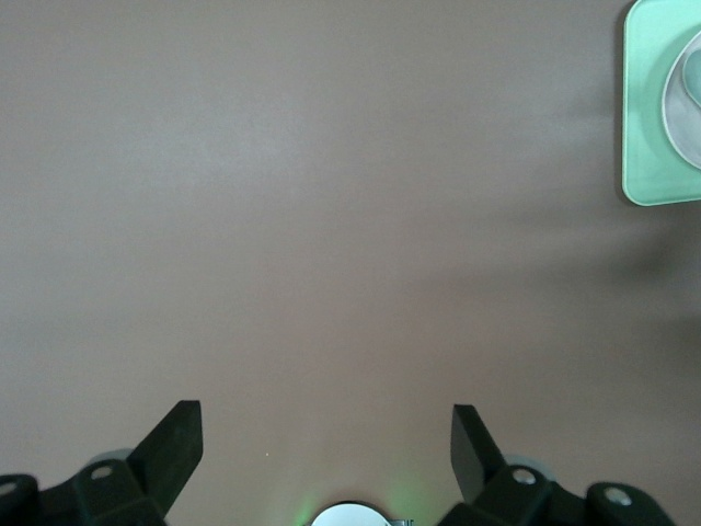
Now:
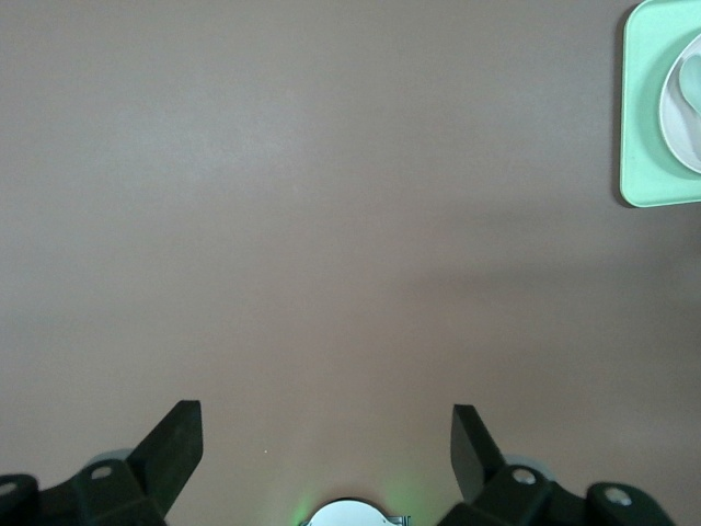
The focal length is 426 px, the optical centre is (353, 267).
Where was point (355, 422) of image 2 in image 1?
[356, 425]
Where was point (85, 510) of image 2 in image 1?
on the gripper
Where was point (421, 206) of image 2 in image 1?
[419, 207]
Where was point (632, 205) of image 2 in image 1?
[635, 204]
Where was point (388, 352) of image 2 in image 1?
[388, 354]
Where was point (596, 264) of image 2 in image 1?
[599, 264]
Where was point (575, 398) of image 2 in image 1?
[579, 400]
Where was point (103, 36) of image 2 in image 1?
[101, 42]
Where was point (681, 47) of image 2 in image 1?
[684, 42]
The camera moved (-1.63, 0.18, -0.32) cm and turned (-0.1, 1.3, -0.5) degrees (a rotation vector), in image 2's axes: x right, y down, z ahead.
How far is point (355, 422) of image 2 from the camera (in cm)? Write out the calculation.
Same point in image 1: (356, 425)
Lens distortion: small
With the camera's turn undone = (356, 425) rotated by (0.1, -1.3, 0.5) degrees = (345, 424)
Parallax in x = 345 − 355 = -10 px
Pixels from centre = 345 − 353 = -8 px
Depth = (focal length × move right − pixels from centre × move ahead) / parallax = (426 × (-1.63) − (-8) × (-0.32)) / (-10) = (-694.38 − 2.56) / (-10) = -696.94 / (-10) = 69.7 cm
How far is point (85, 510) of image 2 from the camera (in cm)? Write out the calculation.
Same point in image 1: it moves with the camera, so can't triangulate
Depth by eye ≈ 9.4 cm
